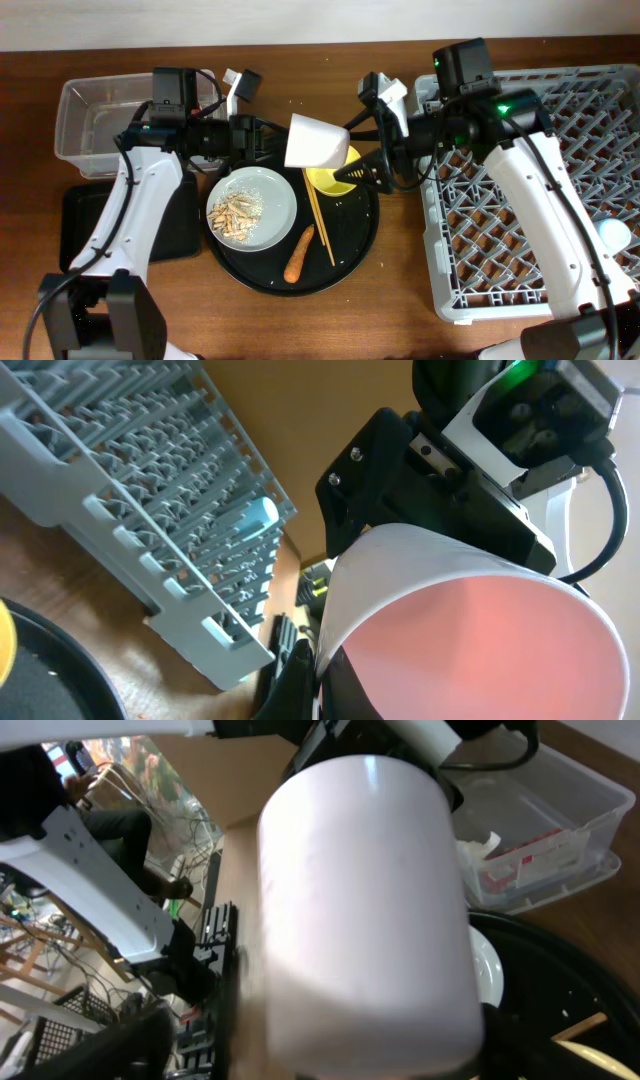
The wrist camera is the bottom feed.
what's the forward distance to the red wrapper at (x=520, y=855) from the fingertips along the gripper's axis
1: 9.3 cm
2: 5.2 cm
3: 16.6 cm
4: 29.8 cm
4
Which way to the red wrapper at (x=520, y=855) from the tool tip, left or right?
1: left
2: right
2
